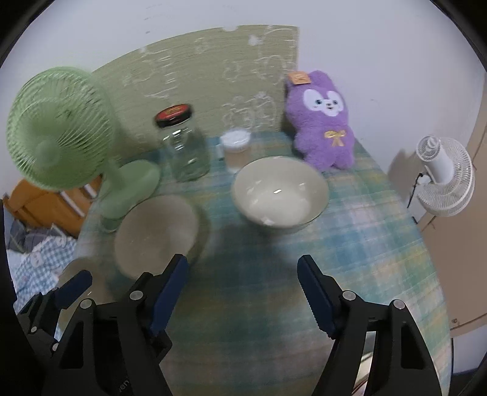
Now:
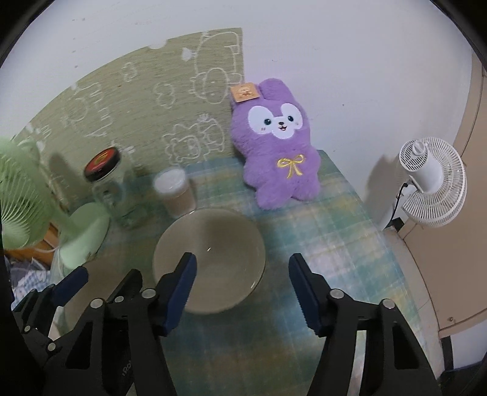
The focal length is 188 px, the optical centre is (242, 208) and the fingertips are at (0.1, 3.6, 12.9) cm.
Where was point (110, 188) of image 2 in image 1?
[181, 135]
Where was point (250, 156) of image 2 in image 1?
[304, 126]
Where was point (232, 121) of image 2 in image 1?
[289, 99]
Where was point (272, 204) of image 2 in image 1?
[318, 167]
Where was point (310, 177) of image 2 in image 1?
[349, 149]
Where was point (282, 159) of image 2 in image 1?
[329, 131]
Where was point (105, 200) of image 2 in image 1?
[174, 145]
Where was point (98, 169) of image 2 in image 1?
[171, 118]
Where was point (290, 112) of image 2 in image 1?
[335, 98]
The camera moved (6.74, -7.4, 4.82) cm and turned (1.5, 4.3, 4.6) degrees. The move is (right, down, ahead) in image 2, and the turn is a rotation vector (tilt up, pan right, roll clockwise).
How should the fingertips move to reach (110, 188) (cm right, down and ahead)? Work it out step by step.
In image 1: (181, 135)
Lens distortion: too large to triangulate
Depth by eye ≈ 23.0 cm
Right of the camera ≈ -19.8 cm
Down from the camera ≈ -3.1 cm
Offset = (right, down, depth) - fingertips = (-19.8, -3.1, 23.0) - (0.1, 3.6, 12.9) = (-19.9, -6.7, 10.1) cm
Between the fingers? no
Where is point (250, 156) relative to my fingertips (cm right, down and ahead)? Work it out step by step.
In image 1: (304, 126)
Lens distortion: too large to triangulate
Depth by eye ≈ 28.6 cm
Right of the camera ≈ 1.3 cm
Down from the camera ≈ -8.2 cm
Offset = (right, down, depth) - fingertips = (1.3, -8.2, 28.6) - (0.1, 3.6, 12.9) = (1.2, -11.8, 15.7) cm
Between the fingers? no
